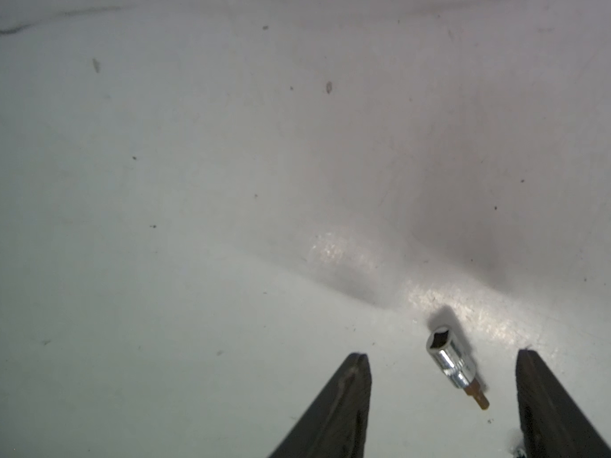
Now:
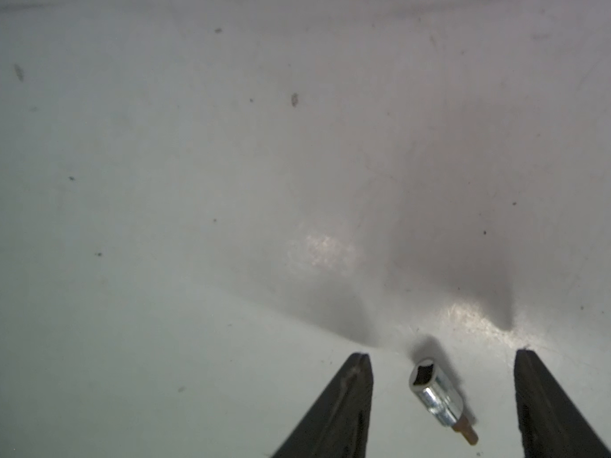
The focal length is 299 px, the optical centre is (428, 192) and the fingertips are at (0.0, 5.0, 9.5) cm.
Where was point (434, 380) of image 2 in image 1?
[449, 343]
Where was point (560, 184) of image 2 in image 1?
[563, 163]
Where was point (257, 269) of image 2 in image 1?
[290, 241]
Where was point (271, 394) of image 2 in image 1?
[298, 360]
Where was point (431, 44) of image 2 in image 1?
[448, 38]
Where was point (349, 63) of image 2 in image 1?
[376, 55]
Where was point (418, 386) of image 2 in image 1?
[434, 349]
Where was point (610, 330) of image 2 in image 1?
out of view
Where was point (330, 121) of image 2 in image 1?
[358, 106]
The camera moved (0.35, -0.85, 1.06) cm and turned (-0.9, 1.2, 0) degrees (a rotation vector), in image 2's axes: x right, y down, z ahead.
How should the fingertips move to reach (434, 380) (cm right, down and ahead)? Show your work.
In image 1: (449, 343)
Lens distortion: small
Without the rotation = (449, 343) rotated by (0.9, -1.2, 0) degrees = (443, 337)
Disparity in y = 337 - 380 = -43 px
Pixels from centre = 337 - 192 = 145 px
Depth = (focal length * move down - pixels from centre * move ahead) / disparity = (299 * (-0.85) - 145 * 1.06) / (-43) = (-254.15 - 153.7) / (-43) = -407.85 / (-43) = 9.5 cm
Right of the camera: about 0.2 cm
Down from the camera: about 5.6 cm
Offset = (right, down, depth) - fingertips = (0.2, 5.6, 9.5) - (0.0, 5.0, 9.5) = (0.2, 0.6, 0.0) cm
Would the fingertips close on that exact spot? yes
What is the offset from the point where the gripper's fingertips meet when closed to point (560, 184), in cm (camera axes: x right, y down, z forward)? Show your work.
In image 1: (563, 163)
Lens distortion: small
Without the rotation = (563, 163) rotated by (0.9, -1.2, 0) degrees = (556, 159)
Disparity in y = 159 - 184 = -25 px
Pixels from centre = 159 - 192 = -33 px
Depth = (focal length * move down - pixels from centre * move ahead) / disparity = (299 * (-0.85) - (-33) * 1.06) / (-25) = (-254.15 - (-34.98)) / (-25) = -219.17 / (-25) = 8.8 cm
Right of the camera = (x - centre x) * depth / focal length = (560 - 428) * 8.8 / 299 = 3.9 cm
Down from the camera = (y - centre y) * depth / focal length = (184 - 192) * 8.8 / 299 = -0.2 cm
Offset = (right, down, depth) - fingertips = (3.9, -0.2, 8.8) - (0.0, 5.0, 9.5) = (3.9, -5.2, -0.7) cm
Would the fingertips close on that exact spot? no
